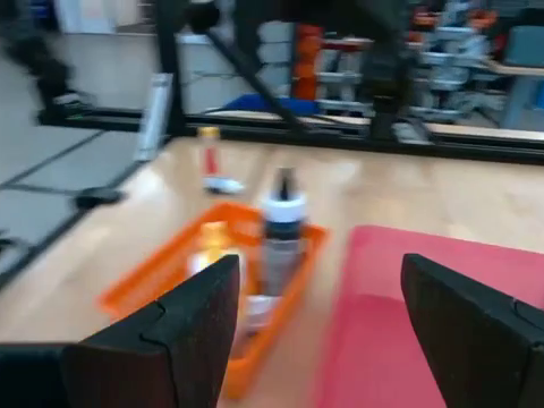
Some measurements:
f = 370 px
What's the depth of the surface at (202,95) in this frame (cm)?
The surface at (202,95) sits about 369.2 centimetres away.
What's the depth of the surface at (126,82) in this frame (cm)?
The surface at (126,82) sits about 376.0 centimetres away.
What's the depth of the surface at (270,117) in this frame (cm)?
The surface at (270,117) sits about 71.9 centimetres away.
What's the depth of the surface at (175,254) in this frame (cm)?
The surface at (175,254) sits about 30.2 centimetres away.
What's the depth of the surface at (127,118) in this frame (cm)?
The surface at (127,118) sits about 71.0 centimetres away.
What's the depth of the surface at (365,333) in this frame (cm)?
The surface at (365,333) sits about 29.0 centimetres away.
